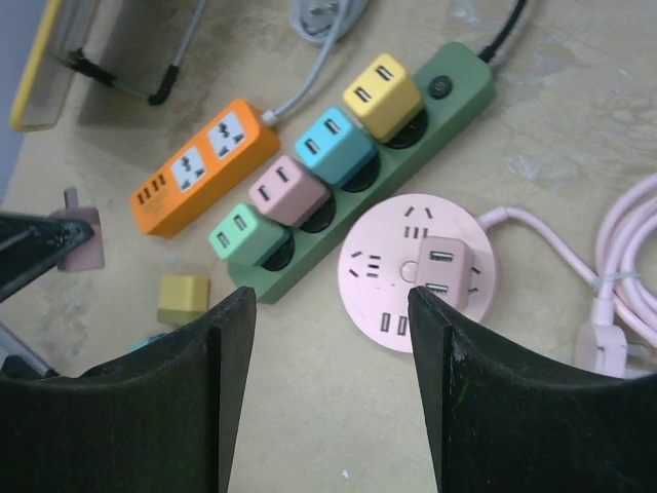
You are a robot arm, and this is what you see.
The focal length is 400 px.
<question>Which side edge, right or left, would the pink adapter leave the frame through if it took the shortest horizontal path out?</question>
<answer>Right.</answer>
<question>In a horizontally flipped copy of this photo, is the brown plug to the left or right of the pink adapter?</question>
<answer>Right.</answer>
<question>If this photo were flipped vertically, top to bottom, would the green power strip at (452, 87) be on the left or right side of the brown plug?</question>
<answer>Right.</answer>
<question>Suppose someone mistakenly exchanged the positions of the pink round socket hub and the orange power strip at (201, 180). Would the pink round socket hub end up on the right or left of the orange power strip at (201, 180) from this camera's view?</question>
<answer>Left.</answer>
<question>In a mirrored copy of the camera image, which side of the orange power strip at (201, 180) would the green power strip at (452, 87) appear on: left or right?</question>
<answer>Left.</answer>
